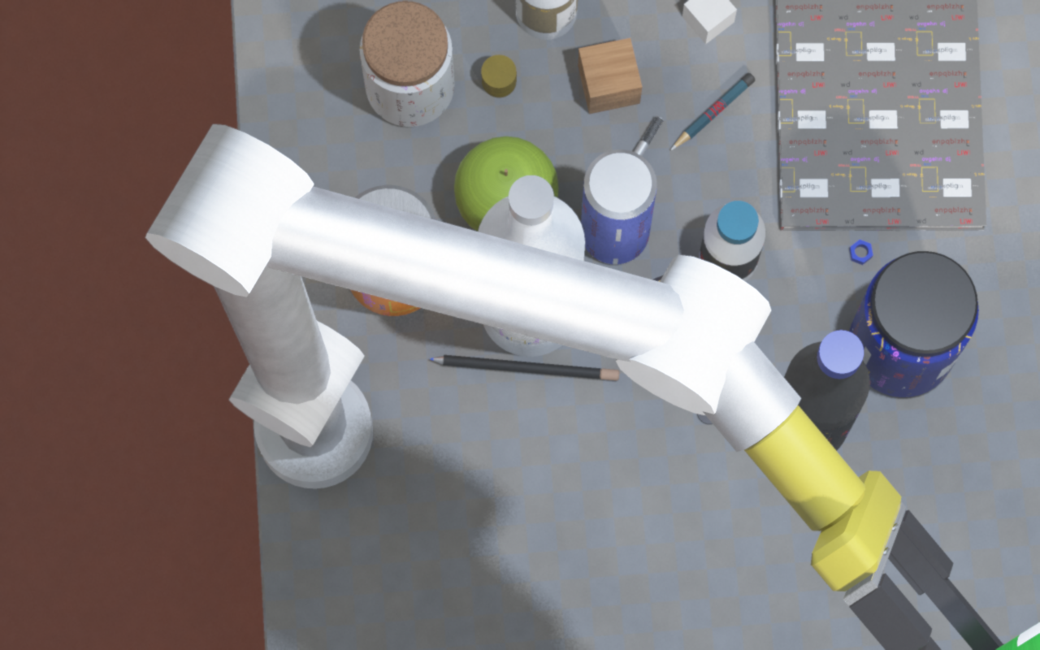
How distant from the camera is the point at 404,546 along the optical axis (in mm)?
2180

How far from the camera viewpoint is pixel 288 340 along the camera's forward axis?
1.83 metres

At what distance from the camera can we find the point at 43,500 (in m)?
3.04

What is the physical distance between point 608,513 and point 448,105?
0.34 metres

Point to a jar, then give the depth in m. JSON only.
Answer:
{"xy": [407, 63], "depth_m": 2.157}

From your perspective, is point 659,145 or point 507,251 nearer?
point 507,251

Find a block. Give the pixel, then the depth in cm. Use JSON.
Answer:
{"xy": [609, 75], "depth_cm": 222.6}

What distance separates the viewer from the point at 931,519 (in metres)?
2.18

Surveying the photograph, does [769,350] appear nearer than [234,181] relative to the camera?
No

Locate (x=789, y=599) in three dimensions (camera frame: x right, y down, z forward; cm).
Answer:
(20.1, 20.4, 217.0)

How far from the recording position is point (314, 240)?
1.62 meters

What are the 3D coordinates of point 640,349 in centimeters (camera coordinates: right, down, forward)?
(7.1, 1.5, 170.9)

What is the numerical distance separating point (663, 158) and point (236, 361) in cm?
93.6

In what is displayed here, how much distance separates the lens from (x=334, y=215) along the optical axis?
1628 millimetres

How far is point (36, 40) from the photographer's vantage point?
3163 mm

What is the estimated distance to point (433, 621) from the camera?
7.107 ft

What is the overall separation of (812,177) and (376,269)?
26.52 inches

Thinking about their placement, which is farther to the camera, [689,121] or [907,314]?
[689,121]

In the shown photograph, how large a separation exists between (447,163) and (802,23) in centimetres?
29.7
